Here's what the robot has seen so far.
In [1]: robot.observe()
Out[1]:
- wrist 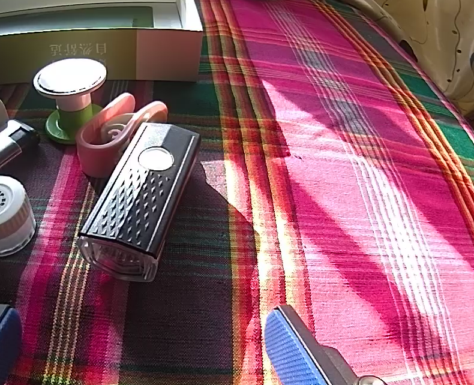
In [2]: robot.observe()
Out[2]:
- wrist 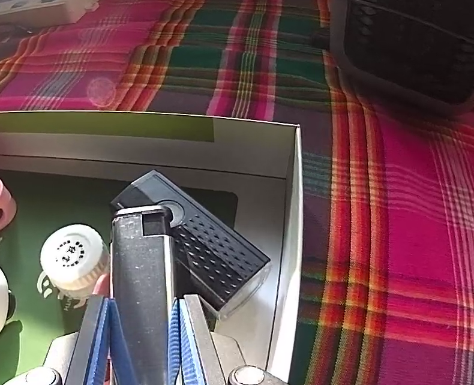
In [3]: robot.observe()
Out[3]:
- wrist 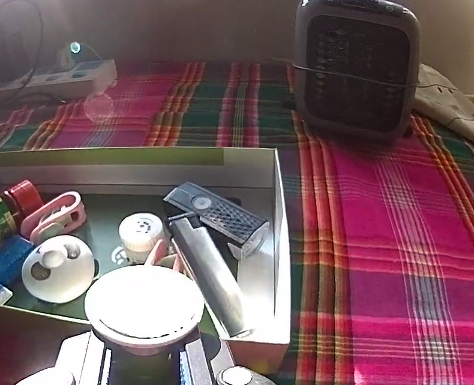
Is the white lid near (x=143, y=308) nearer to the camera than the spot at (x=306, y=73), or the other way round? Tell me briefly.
The white lid near (x=143, y=308).
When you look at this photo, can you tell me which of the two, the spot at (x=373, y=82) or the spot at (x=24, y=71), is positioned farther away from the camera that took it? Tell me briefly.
The spot at (x=24, y=71) sits farther back.
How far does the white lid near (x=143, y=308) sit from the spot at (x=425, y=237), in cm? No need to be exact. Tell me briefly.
Roughly 22 cm in a straight line.
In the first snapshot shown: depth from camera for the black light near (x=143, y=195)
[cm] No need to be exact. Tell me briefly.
Somewhere near 12 cm.
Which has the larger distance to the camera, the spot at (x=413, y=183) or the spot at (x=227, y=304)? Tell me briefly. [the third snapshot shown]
The spot at (x=413, y=183) is the farther one.
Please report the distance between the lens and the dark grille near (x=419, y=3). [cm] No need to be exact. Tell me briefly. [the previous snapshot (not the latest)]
Its depth is about 18 cm.
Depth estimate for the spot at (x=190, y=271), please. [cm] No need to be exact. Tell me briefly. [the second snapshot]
13 cm.
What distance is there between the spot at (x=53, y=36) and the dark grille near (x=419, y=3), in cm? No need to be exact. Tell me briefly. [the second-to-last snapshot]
Looks like 29 cm.
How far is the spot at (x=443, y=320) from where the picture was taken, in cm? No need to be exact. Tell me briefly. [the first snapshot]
Somewhere near 14 cm.
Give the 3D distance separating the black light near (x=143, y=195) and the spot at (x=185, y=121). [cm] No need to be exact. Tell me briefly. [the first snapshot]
My estimate is 8 cm.
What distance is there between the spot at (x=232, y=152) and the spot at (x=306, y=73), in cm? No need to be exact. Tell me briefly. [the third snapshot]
It comes to 12 cm.
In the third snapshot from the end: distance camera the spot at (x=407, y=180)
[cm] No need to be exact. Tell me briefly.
Somewhere near 19 cm.
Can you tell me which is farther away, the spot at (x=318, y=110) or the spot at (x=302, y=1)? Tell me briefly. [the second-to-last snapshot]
The spot at (x=302, y=1) is further away.
